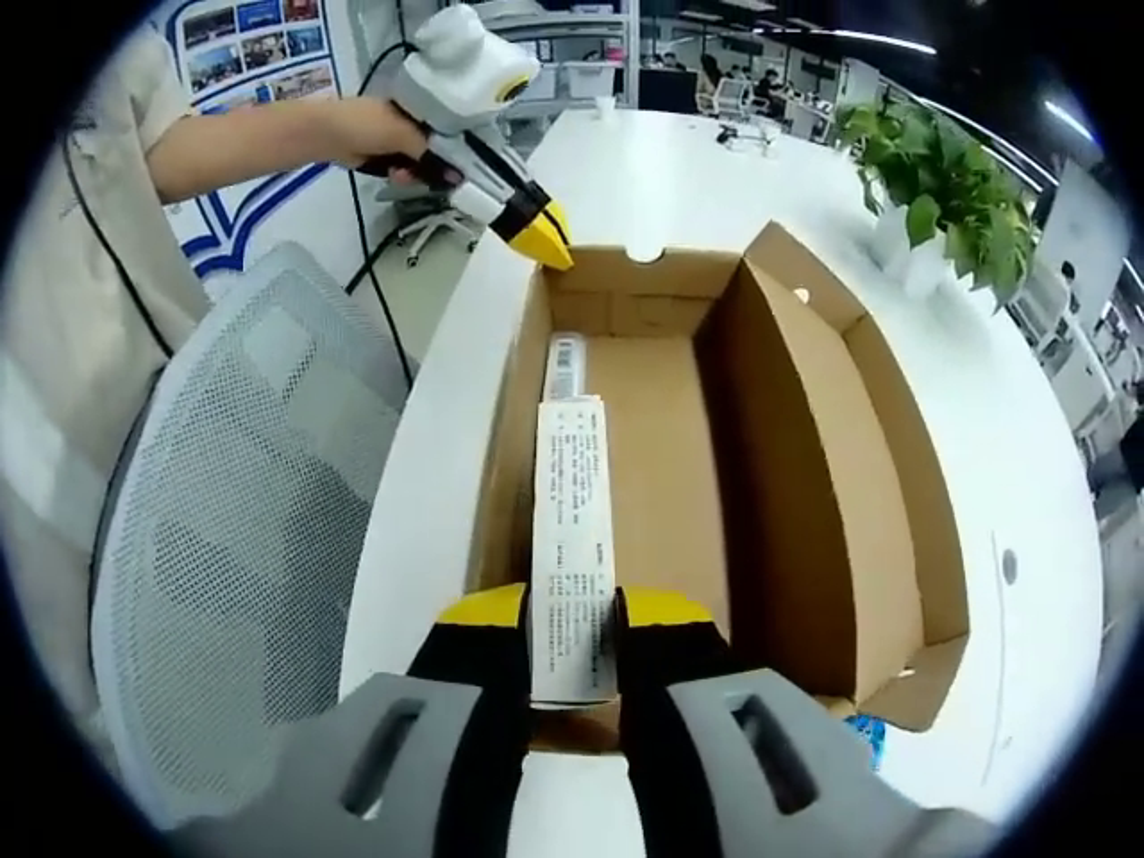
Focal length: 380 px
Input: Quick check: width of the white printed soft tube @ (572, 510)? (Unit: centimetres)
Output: 2.6 centimetres
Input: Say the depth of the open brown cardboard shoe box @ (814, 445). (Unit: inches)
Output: 6.3 inches
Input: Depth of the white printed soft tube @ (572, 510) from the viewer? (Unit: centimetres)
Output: 13.1 centimetres
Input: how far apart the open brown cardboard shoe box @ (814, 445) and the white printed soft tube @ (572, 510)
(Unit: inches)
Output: 4.9 inches
